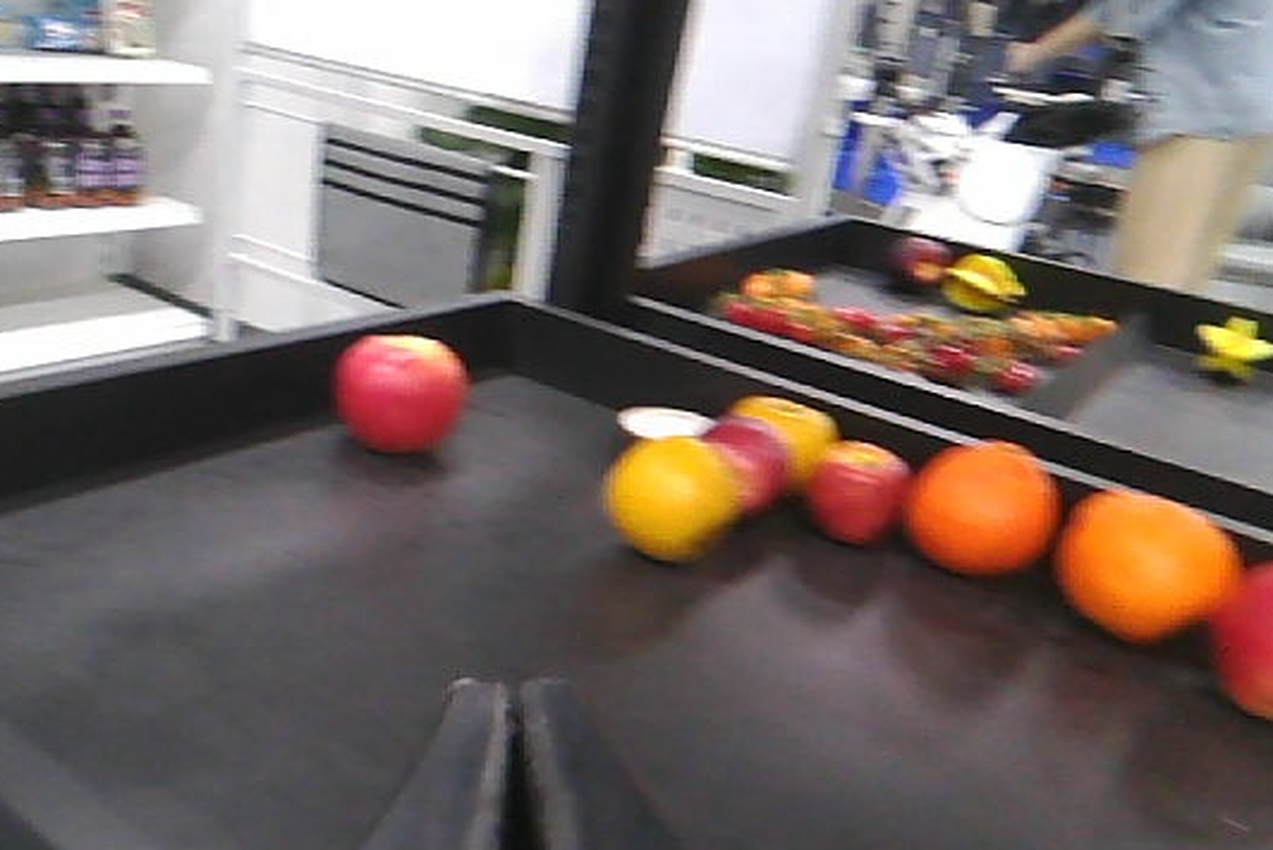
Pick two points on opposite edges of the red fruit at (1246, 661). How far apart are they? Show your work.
True size ≈ 8.5 cm
Endpoints: (1246, 571), (1246, 712)
Size in pixels = 712 − 571 = 141 px
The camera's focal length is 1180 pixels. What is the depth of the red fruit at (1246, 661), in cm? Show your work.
Distance from the camera = focal length × true size ÷ size in pixels = 1180 × 8.5 ÷ 141 = 71.1 cm
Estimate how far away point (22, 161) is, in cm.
252.3
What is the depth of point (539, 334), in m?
1.110
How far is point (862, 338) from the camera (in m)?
1.370
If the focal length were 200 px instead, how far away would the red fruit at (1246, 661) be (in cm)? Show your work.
Distance from the camera = focal length × true size ÷ size in pixels = 200 × 8.5 ÷ 141 = 12.1 cm
